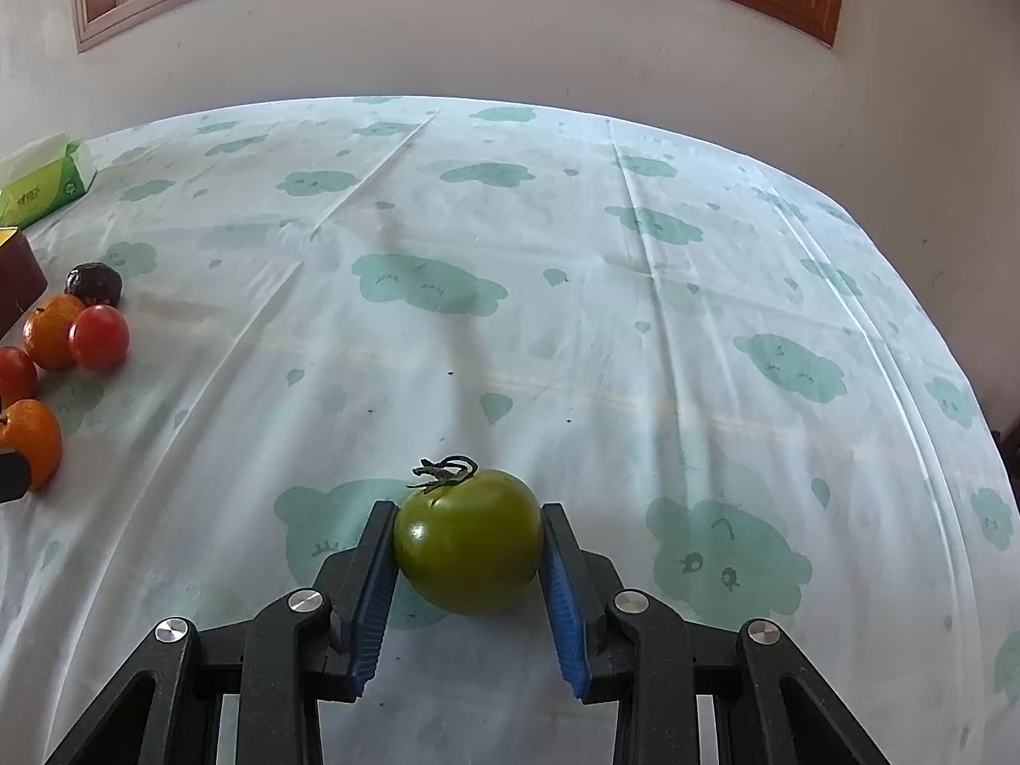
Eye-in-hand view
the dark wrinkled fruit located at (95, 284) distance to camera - 17.3 cm
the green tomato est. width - 3.4 cm
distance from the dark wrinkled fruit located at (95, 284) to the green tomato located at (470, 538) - 22.6 cm
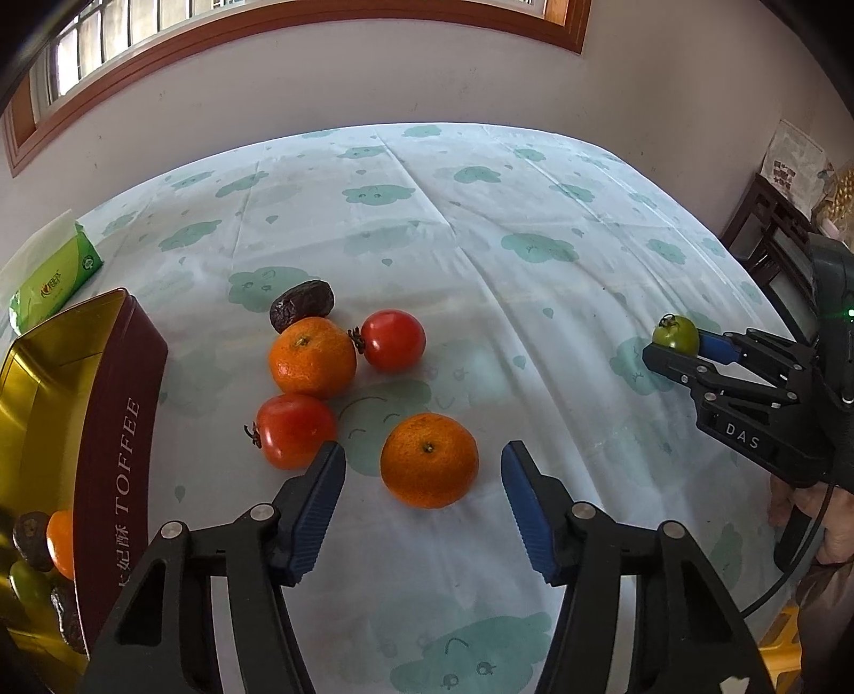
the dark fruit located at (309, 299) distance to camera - 15.6 cm
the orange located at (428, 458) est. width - 3.6 cm
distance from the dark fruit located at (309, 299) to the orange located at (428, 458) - 9.8 cm
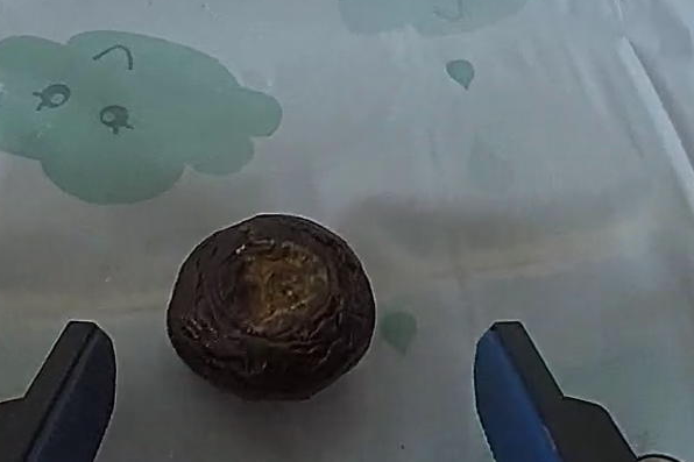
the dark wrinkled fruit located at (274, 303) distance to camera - 11.5 cm
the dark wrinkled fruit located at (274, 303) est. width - 3.5 cm
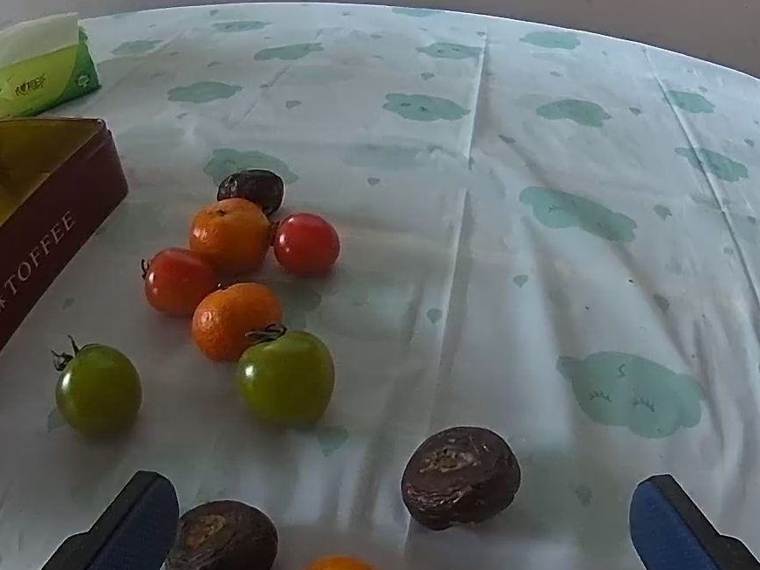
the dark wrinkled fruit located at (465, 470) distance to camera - 16.8 cm
